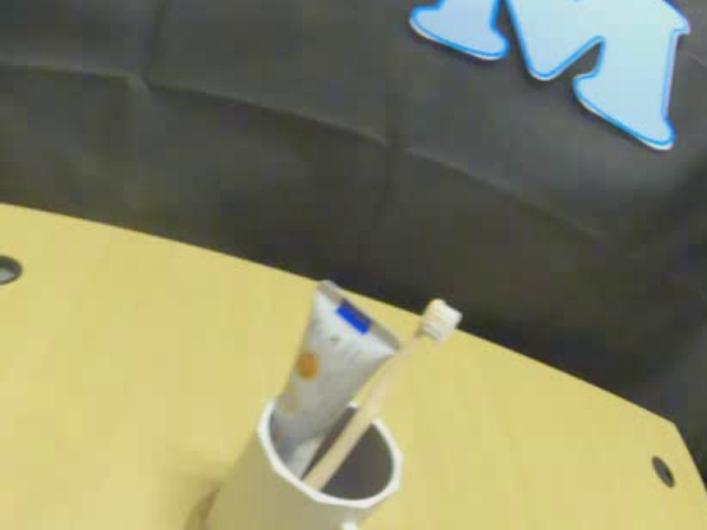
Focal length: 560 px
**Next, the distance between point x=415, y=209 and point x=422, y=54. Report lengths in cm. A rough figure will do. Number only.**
25

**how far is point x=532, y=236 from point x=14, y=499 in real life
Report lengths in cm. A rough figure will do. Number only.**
75

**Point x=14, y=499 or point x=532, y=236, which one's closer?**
point x=14, y=499

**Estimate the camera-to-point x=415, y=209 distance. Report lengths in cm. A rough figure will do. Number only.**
77

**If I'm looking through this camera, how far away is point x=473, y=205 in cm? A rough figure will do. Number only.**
77

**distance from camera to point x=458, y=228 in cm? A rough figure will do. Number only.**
78

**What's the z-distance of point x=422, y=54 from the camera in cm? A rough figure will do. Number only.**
69

